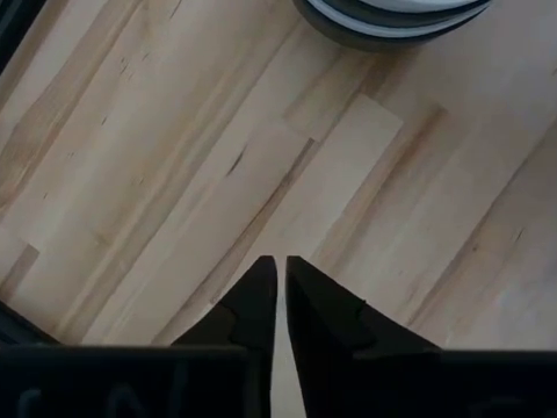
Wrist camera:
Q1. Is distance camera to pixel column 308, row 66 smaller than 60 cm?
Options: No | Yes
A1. Yes

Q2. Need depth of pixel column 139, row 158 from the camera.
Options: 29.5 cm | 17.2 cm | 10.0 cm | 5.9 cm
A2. 29.5 cm

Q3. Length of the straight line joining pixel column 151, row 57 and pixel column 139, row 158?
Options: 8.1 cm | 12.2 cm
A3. 8.1 cm

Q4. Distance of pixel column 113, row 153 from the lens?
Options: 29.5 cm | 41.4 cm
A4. 29.5 cm

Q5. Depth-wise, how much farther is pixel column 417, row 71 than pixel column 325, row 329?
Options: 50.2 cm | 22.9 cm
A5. 22.9 cm

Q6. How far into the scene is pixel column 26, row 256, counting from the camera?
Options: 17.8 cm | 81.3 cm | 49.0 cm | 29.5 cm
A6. 29.5 cm

